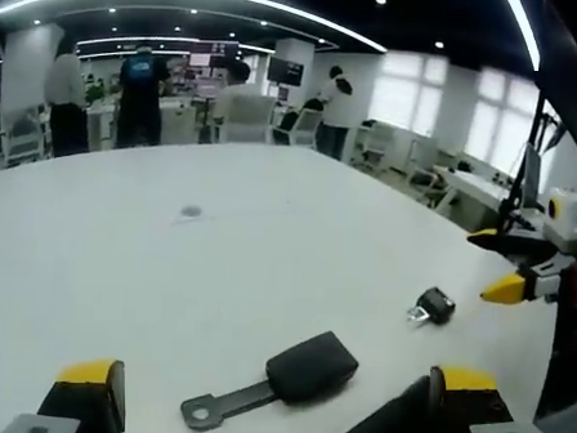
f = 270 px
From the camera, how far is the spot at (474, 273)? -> In this image, the depth of the spot at (474, 273) is roughly 471 millimeters.
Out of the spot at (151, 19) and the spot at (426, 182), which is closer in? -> Comparing the spot at (151, 19) with the spot at (426, 182), the nearer to the camera is the spot at (426, 182).
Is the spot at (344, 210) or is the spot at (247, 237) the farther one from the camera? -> Given the spot at (344, 210) and the spot at (247, 237), the farther one from the lens is the spot at (344, 210).
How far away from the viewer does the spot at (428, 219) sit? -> The camera's distance to the spot at (428, 219) comes out to 711 millimeters.
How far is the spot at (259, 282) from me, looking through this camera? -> From the lens, the spot at (259, 282) is about 341 millimeters away.
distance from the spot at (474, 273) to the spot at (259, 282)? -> Measured in 3D, the distance from the spot at (474, 273) to the spot at (259, 282) is 452 millimeters.
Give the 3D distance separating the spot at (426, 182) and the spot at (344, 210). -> As the crow flies, the spot at (426, 182) to the spot at (344, 210) is 2364 millimeters.
